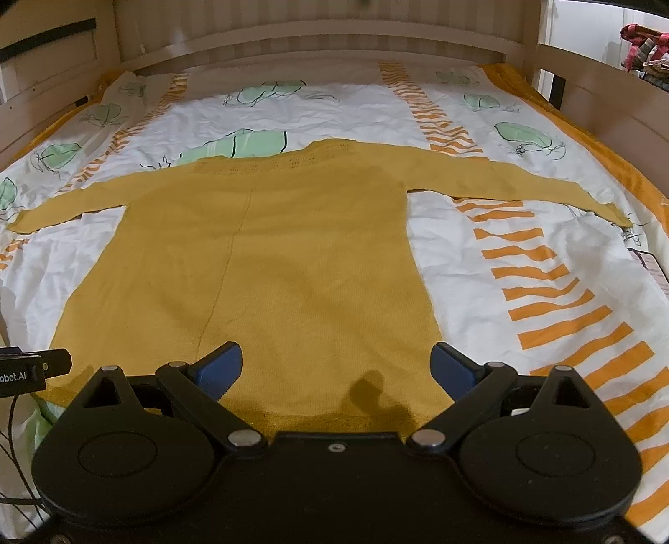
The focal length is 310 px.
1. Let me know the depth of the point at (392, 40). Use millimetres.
About 988 millimetres from the camera.
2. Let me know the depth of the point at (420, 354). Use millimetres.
About 216 millimetres from the camera.
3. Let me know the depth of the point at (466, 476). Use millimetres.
About 44 millimetres from the camera.
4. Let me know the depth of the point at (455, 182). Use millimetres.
About 406 millimetres from the camera.
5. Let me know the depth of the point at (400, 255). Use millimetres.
About 293 millimetres from the camera.
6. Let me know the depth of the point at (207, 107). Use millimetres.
About 800 millimetres from the camera.
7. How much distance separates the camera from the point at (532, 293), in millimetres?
Approximately 254 millimetres.
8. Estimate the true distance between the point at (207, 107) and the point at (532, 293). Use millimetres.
Close to 962 millimetres.
